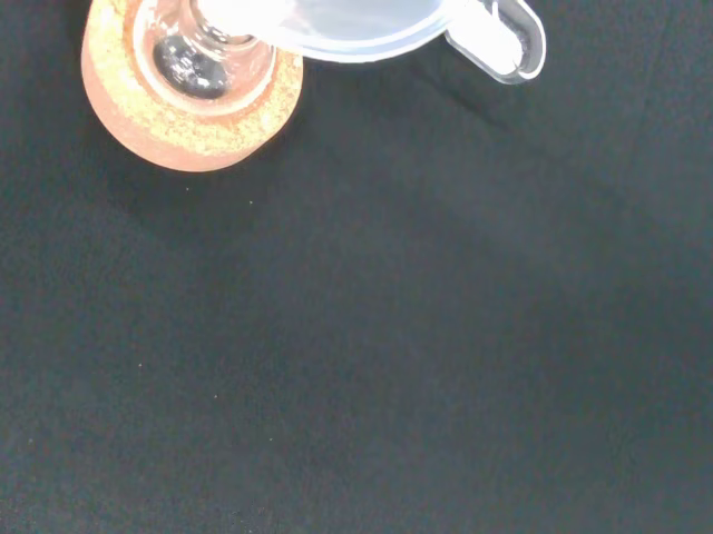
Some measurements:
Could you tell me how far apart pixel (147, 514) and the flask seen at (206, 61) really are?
About 17.0 cm.
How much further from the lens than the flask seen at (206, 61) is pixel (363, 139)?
About 6.7 cm.
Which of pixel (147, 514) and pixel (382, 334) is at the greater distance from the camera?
Pixel (382, 334).
